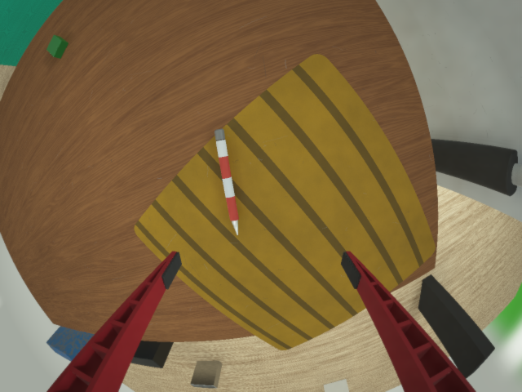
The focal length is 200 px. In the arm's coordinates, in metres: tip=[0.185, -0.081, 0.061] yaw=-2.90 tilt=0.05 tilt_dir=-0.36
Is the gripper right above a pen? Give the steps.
Pen: pixel (227, 177)
Where the gripper would land: (265, 199)
Error right in the picture ≈ -0.037 m
Error up in the picture ≈ 0.025 m
Picture right, in the arm's axes = (cos(yaw), sin(yaw)) = (cos(-2.90), sin(-2.90)) = (-0.971, -0.239)
Picture up, in the arm's axes = (-sin(yaw), cos(yaw)) = (0.239, -0.971)
Move = error right · picture right + error up · picture up = -0.037 · (-0.971, -0.239) + 0.025 · (0.239, -0.971) = (0.042, -0.015) m
Goal = tip + move = (0.185, -0.081) + (0.042, -0.015) = (0.227, -0.096) m
Length of the move = √(0.042² + (-0.015)²) = 0.045 m
Lined up (within 0.02 m)? 0.045 ≥ 0.02, so no
